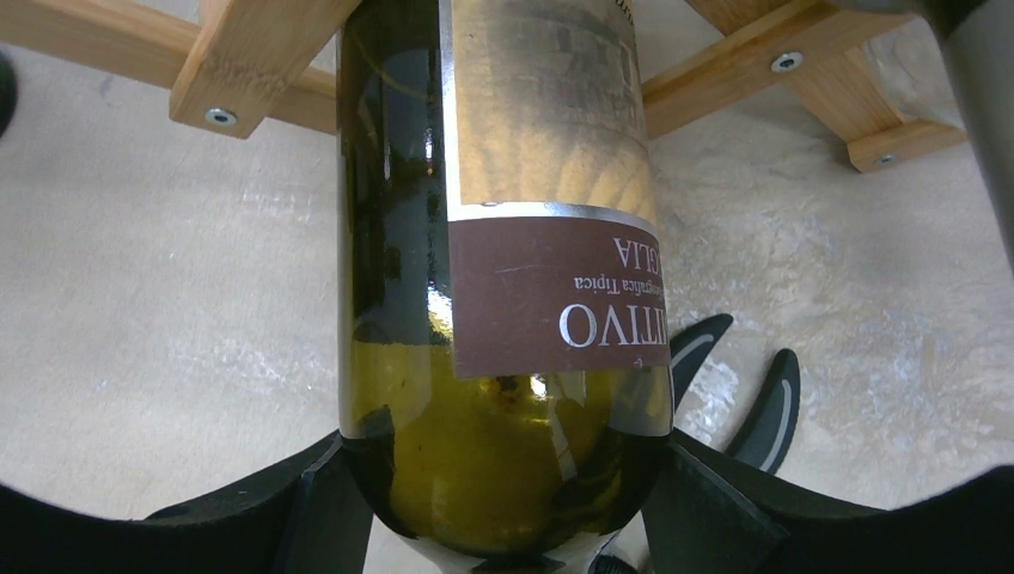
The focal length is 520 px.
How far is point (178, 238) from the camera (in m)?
0.221
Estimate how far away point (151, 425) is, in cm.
20.6
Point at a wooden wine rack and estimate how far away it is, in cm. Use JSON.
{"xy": [230, 65], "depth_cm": 11.9}
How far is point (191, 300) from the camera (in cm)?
21.6
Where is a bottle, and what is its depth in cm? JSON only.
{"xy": [505, 403], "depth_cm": 8.4}
